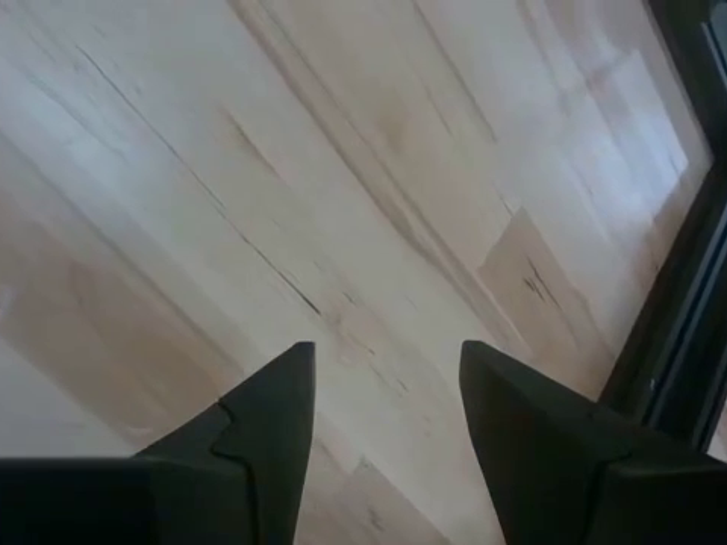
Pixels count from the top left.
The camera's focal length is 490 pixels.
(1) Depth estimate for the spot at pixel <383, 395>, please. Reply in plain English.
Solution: The spot at pixel <383, 395> is at a depth of 179 millimeters.
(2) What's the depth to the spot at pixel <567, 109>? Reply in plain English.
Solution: Measured from the camera, the spot at pixel <567, 109> is 251 millimeters away.
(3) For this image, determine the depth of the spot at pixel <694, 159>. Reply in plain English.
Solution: The distance from the camera to the spot at pixel <694, 159> is 327 millimeters.
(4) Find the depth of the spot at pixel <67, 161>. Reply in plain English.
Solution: By my estimate, the spot at pixel <67, 161> is 125 millimeters from the camera.
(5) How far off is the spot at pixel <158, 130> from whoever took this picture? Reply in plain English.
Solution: From where the picture was taken, the spot at pixel <158, 130> is about 138 millimeters away.
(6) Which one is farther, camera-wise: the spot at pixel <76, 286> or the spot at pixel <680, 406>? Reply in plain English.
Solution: Between the spot at pixel <76, 286> and the spot at pixel <680, 406>, the more distant from the lens is the spot at pixel <680, 406>.
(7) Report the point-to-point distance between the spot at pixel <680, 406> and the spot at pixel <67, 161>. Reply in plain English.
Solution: Measured in 3D, the distance from the spot at pixel <680, 406> to the spot at pixel <67, 161> is 303 millimeters.
